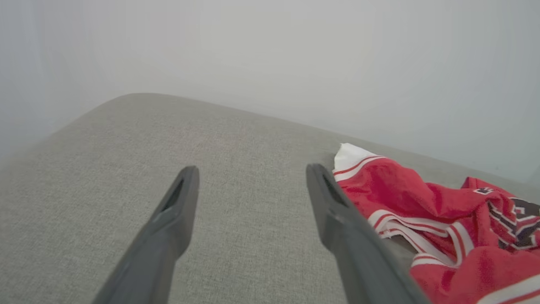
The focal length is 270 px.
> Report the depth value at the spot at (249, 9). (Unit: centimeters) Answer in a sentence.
The scene depth at the spot at (249, 9) is 52.4 centimetres.
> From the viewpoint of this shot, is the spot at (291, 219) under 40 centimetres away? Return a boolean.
True
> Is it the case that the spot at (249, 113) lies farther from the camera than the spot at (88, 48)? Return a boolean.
False
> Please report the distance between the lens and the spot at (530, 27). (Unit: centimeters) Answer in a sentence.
Along the camera's viewing axis, the spot at (530, 27) is 56.3 centimetres out.
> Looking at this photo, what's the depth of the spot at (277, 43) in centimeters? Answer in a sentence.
The spot at (277, 43) appears at a camera distance of 56.4 centimetres.
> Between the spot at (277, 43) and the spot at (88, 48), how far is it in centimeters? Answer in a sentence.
The direct distance between the spot at (88, 48) and the spot at (277, 43) works out to 43.0 centimetres.
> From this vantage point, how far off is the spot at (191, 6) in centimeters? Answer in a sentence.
Relative to the camera, the spot at (191, 6) sits at a depth of 51.9 centimetres.
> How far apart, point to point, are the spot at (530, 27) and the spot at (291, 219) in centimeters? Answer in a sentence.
Taking depth into account, the spot at (530, 27) and the spot at (291, 219) are 70.1 centimetres apart.
